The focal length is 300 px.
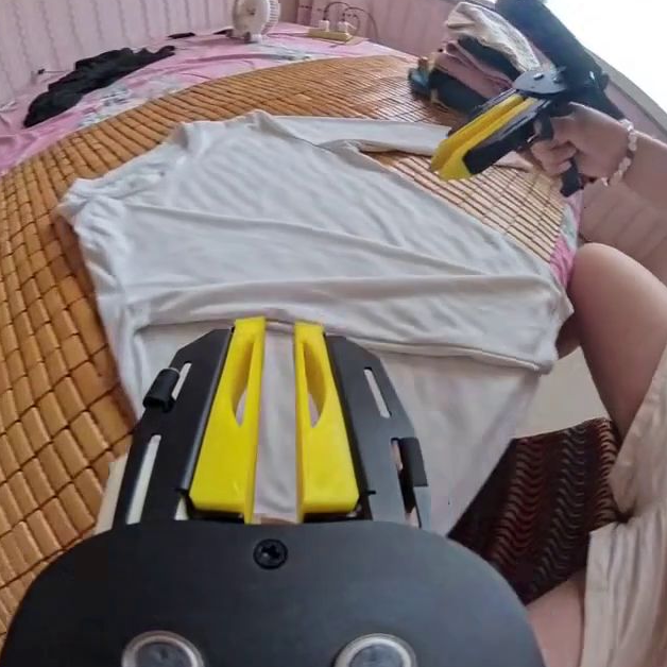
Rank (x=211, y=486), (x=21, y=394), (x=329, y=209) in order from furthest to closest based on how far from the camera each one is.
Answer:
(x=329, y=209) → (x=21, y=394) → (x=211, y=486)

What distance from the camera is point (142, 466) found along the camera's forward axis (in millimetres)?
59

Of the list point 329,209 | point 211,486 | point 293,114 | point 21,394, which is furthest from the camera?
point 293,114

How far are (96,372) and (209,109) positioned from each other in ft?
1.734

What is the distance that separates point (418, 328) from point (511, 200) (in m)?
0.357

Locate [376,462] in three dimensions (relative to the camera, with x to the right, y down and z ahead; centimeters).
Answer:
(1.1, 3.2, 7.2)

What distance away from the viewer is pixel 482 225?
371 millimetres

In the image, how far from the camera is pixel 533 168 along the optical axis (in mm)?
549

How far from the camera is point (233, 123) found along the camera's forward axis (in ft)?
1.353

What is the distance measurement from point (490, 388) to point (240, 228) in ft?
0.981

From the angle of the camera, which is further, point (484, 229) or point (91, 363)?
point (484, 229)

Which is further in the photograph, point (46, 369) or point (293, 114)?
point (293, 114)

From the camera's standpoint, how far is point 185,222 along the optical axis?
29.3cm

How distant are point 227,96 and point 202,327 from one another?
1.850 feet

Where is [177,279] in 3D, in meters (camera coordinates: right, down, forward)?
(-0.146, -0.051, 0.255)

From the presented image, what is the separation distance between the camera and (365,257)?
1.006 feet

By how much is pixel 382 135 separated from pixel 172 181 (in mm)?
366

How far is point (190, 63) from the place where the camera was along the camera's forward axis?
0.610 metres

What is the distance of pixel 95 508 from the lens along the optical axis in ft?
0.515

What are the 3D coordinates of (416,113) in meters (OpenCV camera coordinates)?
(0.211, -0.493, 0.568)

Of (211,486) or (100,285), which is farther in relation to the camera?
(100,285)

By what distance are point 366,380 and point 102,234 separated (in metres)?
0.342

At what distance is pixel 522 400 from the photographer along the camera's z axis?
27.6 centimetres
